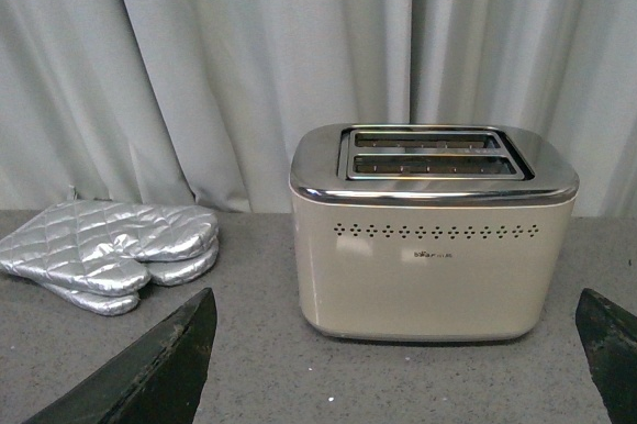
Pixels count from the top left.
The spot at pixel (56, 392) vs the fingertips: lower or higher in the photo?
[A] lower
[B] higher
[A]

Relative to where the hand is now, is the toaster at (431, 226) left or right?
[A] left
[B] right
[B]

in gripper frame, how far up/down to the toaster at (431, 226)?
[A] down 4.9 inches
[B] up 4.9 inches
[A]

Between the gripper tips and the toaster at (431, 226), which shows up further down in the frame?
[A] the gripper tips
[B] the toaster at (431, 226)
[A]

